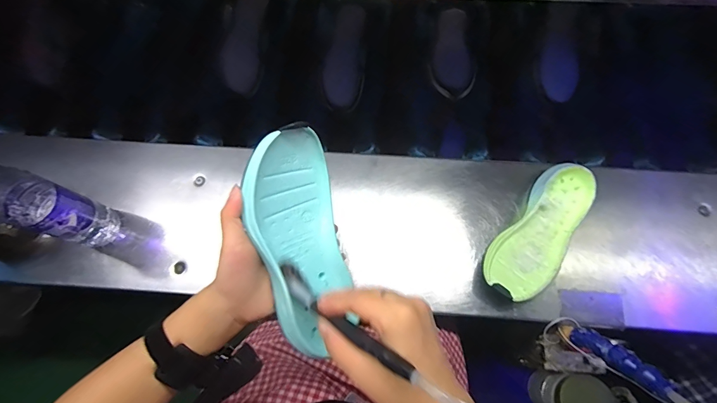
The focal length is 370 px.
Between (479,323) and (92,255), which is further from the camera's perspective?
(479,323)

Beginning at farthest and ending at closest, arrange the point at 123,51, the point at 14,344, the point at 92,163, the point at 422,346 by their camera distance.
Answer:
1. the point at 14,344
2. the point at 123,51
3. the point at 92,163
4. the point at 422,346

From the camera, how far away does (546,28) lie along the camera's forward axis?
675 millimetres

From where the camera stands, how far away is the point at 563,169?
0.54 m

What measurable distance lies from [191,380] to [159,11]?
2.340 ft

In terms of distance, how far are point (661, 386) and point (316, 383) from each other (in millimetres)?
369

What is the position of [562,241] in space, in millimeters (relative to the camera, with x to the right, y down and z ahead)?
(289, 57, 531)

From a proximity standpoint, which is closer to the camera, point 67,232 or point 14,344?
point 67,232

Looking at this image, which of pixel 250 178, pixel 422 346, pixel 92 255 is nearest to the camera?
pixel 422 346

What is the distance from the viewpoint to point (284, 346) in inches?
21.05

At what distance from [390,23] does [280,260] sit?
0.53m

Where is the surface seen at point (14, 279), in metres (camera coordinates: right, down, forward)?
(-0.546, 0.124, 0.595)

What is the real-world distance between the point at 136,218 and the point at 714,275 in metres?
0.88

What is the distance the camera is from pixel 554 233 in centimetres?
53.7

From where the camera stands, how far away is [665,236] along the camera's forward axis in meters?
0.55

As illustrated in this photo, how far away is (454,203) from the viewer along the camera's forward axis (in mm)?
579

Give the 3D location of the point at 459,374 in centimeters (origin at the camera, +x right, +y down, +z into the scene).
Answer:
(15.6, 26.7, 57.8)

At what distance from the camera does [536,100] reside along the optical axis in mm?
676

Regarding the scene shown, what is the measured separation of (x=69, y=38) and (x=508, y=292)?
91.4 centimetres

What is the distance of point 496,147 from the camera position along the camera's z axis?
2.210 ft

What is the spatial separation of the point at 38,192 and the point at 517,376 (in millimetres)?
950

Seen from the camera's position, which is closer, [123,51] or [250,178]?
[250,178]

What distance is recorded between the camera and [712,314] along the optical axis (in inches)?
20.77
